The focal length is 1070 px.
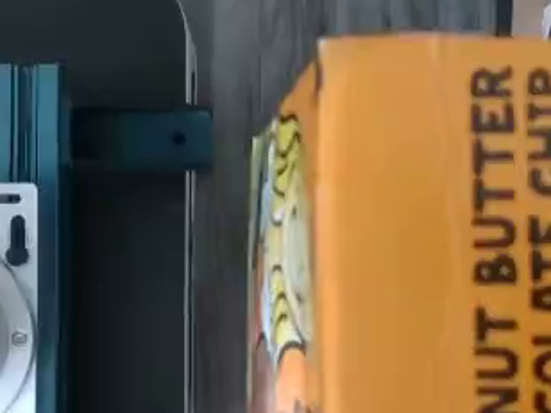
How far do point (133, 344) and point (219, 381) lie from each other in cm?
33.7

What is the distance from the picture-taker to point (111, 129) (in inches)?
27.17

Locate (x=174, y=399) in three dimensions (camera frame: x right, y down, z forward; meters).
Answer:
(-0.067, 0.128, 0.708)

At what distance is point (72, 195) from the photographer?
71.2 cm

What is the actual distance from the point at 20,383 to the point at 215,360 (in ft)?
1.373

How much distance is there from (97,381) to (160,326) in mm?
55

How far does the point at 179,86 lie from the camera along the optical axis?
71.6 cm

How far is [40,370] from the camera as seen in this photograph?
0.641m

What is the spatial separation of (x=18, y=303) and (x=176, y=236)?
0.125 m

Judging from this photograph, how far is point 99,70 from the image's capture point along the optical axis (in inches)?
28.16

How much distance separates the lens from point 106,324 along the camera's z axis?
0.711 meters

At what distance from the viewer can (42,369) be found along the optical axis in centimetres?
64.1

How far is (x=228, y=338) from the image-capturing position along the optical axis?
1.038 meters

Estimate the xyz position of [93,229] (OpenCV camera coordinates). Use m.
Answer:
(-0.121, 0.015, 0.713)

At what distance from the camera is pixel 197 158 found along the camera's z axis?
2.271 ft

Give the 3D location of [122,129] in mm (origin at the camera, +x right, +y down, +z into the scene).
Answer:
(-99, -50, 690)

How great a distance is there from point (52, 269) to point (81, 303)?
69 mm

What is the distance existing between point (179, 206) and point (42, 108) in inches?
4.62
